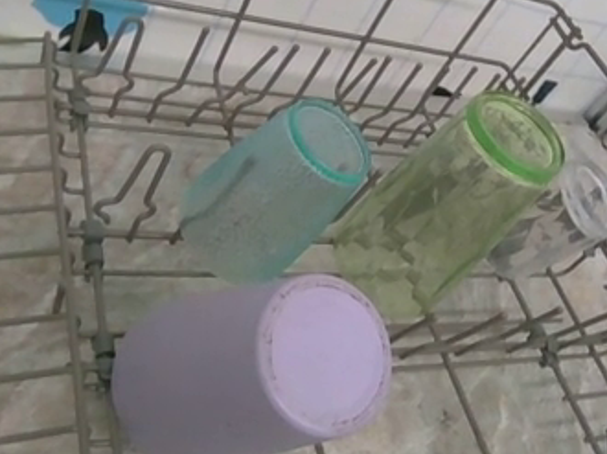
If a background remover erased everything farther away than the nearer of the lime green cup at pixel (457, 182) and the lavender cup at pixel (254, 377), would the lime green cup at pixel (457, 182) be erased?
yes
Suppose someone stood far beyond both objects, looking straight back toward the camera. Which would be nearer to them, the teal cup at pixel (273, 192) or the lavender cup at pixel (254, 377)?
the teal cup
Which vertical line of a 3x3 composition grid lies closer to the lime green cup at pixel (457, 182): left or right?
right
If you sort the lime green cup at pixel (457, 182) and the teal cup at pixel (273, 192) by x ascending, which is at index 0, the lime green cup at pixel (457, 182) or the teal cup at pixel (273, 192)?
the teal cup
